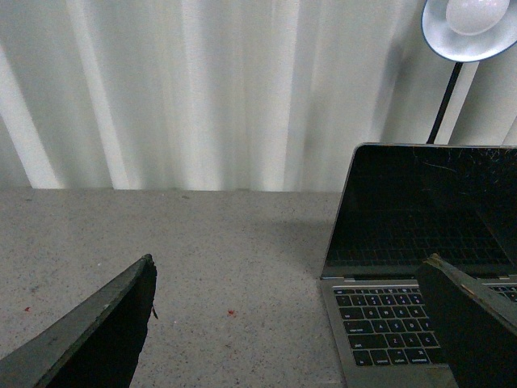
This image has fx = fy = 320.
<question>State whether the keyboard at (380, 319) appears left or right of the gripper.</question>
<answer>right</answer>
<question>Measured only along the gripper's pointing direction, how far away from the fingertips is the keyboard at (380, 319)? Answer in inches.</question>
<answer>7.0</answer>
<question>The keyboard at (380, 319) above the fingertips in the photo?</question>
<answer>no</answer>
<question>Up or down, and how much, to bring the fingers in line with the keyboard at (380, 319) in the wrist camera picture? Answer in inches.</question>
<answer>down: 9.5</answer>
